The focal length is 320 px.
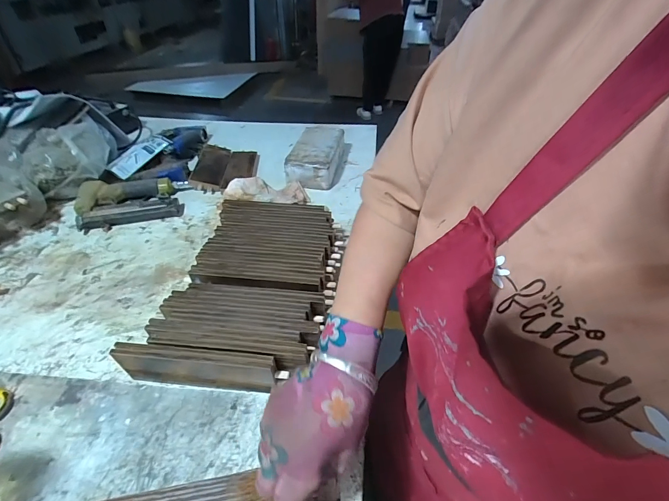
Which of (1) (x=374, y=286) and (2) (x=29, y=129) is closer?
(1) (x=374, y=286)

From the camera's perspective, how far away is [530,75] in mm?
177

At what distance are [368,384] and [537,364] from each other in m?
0.134

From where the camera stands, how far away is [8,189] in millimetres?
586

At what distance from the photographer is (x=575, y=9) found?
15.8 centimetres

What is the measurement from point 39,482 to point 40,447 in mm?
36

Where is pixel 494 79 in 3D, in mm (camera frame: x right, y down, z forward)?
(94, -100, 189)

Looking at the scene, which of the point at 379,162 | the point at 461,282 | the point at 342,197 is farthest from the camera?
the point at 342,197

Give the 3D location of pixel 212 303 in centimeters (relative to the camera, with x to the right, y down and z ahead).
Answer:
(-15.5, 6.8, 41.2)

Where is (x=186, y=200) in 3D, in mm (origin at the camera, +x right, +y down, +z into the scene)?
(-331, -113, 721)

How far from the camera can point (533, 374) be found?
0.172 m

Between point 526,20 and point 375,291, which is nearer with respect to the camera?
point 526,20

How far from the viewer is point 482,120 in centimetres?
20.1

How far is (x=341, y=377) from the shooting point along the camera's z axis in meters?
0.262

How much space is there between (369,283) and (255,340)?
15.8cm

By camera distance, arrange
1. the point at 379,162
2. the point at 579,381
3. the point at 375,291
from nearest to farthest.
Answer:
the point at 579,381, the point at 375,291, the point at 379,162

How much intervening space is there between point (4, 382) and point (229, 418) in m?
0.286

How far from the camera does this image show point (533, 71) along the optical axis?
175mm

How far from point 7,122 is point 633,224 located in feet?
3.460

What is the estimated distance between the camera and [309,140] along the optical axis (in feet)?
2.567

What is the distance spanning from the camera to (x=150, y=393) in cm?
37.9

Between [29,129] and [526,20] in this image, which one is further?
[29,129]

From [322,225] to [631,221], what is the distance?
0.414 metres
